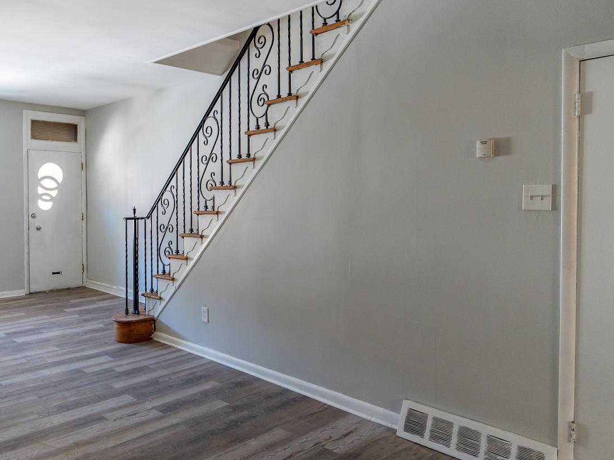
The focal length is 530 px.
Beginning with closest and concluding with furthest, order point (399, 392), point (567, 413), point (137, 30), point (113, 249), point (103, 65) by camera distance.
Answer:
point (567, 413)
point (399, 392)
point (137, 30)
point (103, 65)
point (113, 249)

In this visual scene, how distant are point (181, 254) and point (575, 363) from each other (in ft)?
11.2

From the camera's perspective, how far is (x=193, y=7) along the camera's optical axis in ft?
11.3

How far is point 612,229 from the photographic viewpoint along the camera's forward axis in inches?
100

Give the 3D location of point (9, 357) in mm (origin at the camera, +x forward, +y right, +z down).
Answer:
(4191, -2527, 1084)

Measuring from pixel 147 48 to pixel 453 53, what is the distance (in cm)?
255

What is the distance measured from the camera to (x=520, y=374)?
2768mm

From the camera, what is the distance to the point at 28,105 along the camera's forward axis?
268 inches

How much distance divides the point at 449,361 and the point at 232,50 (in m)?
3.67

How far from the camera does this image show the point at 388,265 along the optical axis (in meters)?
3.28

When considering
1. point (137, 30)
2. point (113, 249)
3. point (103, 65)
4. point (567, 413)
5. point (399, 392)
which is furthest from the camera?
point (113, 249)

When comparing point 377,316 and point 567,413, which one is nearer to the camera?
point 567,413

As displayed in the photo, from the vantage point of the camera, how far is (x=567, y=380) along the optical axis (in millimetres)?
2632

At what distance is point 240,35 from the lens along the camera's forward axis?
514 centimetres

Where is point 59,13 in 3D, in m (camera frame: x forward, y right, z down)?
(3.42, -1.66, -1.45)

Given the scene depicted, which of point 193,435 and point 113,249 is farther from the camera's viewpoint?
point 113,249

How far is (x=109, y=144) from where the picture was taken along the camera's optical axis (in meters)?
7.05

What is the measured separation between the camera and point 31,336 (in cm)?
486

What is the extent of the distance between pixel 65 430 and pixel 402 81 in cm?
283

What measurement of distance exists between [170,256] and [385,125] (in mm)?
2508

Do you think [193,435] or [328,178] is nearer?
[193,435]

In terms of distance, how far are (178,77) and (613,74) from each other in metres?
4.18

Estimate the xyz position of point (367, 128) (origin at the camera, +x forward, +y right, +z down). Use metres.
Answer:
(3.38, 0.35, -0.62)
